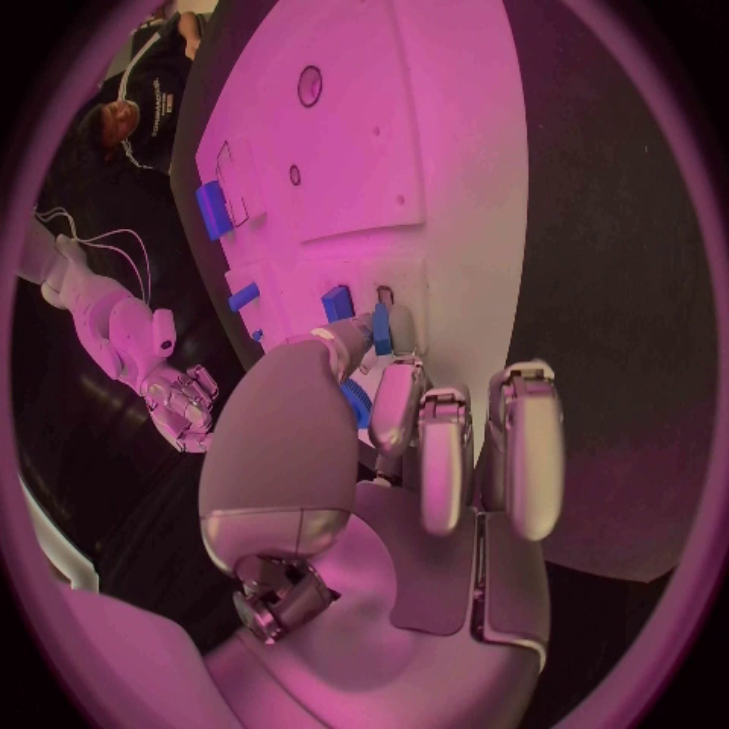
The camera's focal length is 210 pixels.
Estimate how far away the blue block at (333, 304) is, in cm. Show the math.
Actual span ≈ 2.1 cm
Edges: (324, 307), (351, 299)
Span in the image = √((351 − 324)² + (307 − 299)²) = 28 px
Depth = focal length × actual span / span in the image = 210 × 2.1 / 28 = 15.8 cm
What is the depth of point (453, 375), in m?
0.144
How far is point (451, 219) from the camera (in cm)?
9.2
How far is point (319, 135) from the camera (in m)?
0.096
